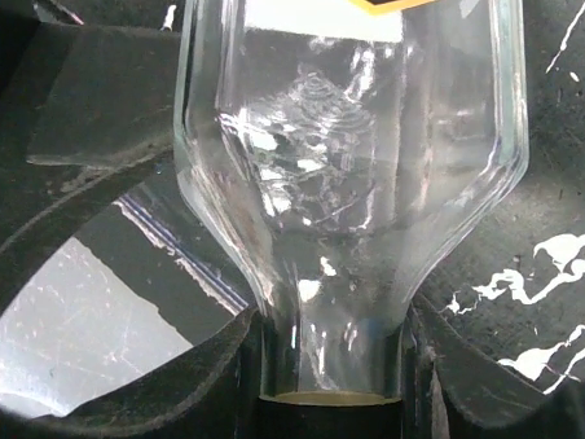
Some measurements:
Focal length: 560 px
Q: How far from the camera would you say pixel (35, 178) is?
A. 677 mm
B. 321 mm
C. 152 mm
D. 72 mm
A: C.
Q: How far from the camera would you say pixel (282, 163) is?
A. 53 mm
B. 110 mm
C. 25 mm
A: B.
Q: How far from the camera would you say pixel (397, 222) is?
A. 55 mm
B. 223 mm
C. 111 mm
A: C.
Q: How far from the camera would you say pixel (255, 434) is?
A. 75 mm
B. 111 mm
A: B.
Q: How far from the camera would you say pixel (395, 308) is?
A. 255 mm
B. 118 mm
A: B.
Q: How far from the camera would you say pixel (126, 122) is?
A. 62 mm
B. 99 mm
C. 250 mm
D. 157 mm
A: D.
